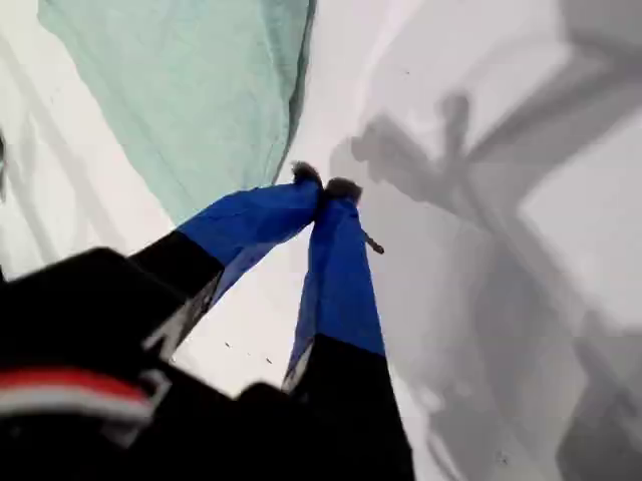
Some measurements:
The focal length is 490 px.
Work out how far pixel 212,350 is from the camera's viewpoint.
Approximately 27.5 cm.
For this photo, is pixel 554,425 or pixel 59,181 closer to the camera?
Pixel 554,425.
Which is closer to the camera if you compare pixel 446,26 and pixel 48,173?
Pixel 446,26.
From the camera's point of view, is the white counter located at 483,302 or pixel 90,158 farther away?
Pixel 90,158.
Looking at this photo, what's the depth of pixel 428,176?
Approximately 15.3 cm.
